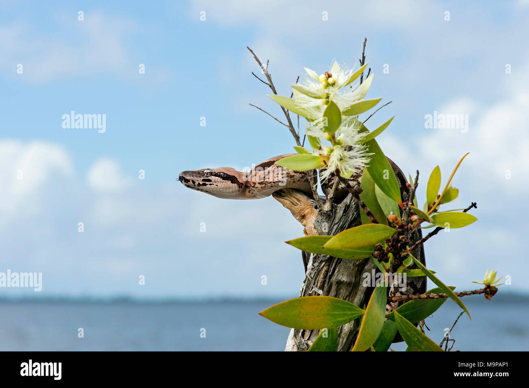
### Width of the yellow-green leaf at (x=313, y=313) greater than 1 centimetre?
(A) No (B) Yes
(B)

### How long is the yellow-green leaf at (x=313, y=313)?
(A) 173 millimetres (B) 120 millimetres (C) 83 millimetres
(C)

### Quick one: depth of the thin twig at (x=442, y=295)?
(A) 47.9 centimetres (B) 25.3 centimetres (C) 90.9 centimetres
(A)

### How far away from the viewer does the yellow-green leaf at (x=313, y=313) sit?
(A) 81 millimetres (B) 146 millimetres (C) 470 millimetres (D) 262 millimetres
(C)

